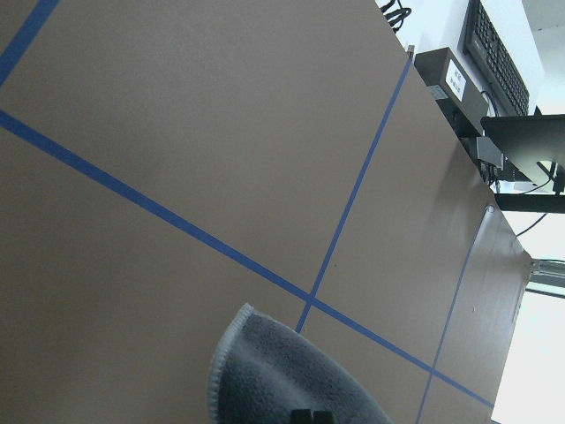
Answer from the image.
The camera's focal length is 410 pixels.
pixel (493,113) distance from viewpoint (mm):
1117
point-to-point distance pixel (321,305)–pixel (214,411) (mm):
362
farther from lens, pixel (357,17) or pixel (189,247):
pixel (357,17)
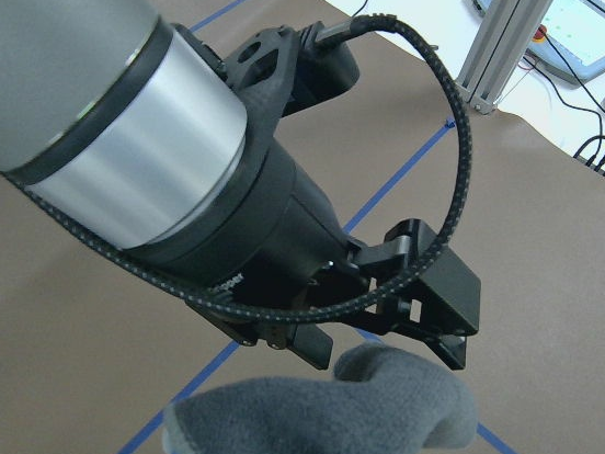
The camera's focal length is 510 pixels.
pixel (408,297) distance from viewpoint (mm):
243
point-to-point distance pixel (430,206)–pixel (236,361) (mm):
310
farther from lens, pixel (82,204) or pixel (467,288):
pixel (467,288)
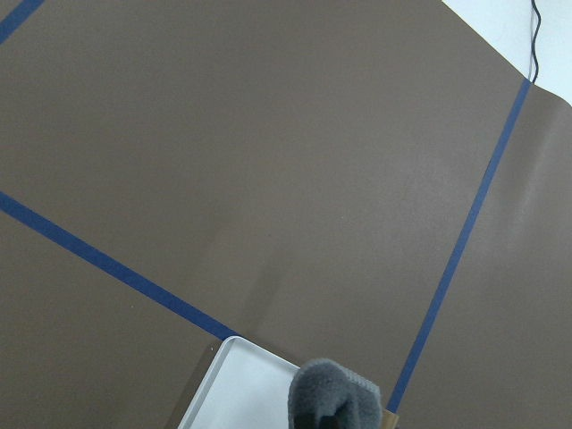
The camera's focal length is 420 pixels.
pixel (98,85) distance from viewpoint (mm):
304
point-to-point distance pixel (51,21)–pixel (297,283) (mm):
267
